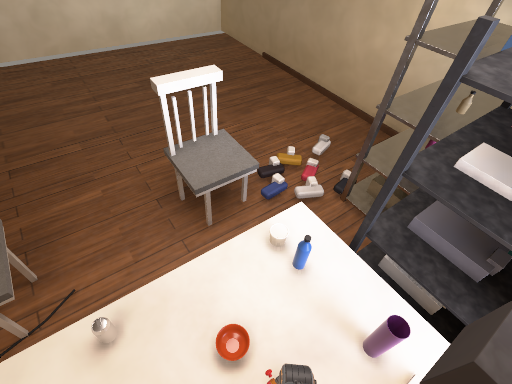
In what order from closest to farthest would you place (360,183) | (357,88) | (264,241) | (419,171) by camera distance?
(419,171), (264,241), (360,183), (357,88)

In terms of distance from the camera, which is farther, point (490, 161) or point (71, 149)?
point (71, 149)

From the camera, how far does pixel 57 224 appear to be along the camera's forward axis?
2.269 meters

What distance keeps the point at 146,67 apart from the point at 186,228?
10.370 feet

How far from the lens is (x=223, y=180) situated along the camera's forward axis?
6.744 ft

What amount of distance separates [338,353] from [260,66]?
4.465 meters

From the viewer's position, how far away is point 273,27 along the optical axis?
4.471 metres

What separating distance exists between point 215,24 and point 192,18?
1.657 feet

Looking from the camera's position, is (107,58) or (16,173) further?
(107,58)

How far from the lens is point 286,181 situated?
9.203ft

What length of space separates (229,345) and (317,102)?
355.2 centimetres

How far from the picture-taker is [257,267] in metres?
1.297

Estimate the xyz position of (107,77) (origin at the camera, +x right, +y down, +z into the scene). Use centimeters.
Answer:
(-210.8, -162.5, 400.8)

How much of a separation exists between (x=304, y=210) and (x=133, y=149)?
2175 millimetres

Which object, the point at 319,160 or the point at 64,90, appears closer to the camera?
the point at 319,160

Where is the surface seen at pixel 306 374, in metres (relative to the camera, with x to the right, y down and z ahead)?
(0.129, 0.465, 0.720)

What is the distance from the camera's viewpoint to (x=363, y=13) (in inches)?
126.82

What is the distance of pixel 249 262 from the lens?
4.303 feet

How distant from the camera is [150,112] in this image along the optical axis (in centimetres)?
347.5

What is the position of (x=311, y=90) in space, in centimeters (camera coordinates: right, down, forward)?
(82.3, -150.5, 418.5)

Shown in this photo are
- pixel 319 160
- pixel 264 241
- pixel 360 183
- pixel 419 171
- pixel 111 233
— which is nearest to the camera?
pixel 419 171

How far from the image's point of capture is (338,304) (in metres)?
1.205

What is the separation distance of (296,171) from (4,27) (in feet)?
14.684
